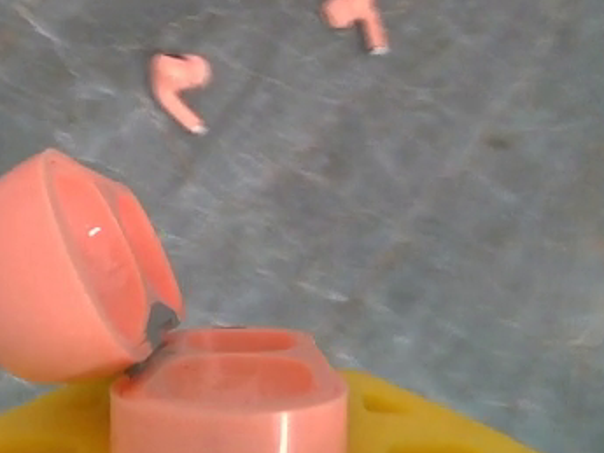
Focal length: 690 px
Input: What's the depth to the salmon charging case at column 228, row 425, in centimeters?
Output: 5.5 cm.
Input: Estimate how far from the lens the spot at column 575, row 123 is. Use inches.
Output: 12.9 in.
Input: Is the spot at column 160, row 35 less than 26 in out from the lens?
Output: Yes.
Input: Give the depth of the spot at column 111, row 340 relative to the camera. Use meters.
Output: 0.063 m.
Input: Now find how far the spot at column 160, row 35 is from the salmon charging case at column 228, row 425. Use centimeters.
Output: 23.4 cm.
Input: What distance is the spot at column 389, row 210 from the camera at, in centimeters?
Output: 28.9 cm.
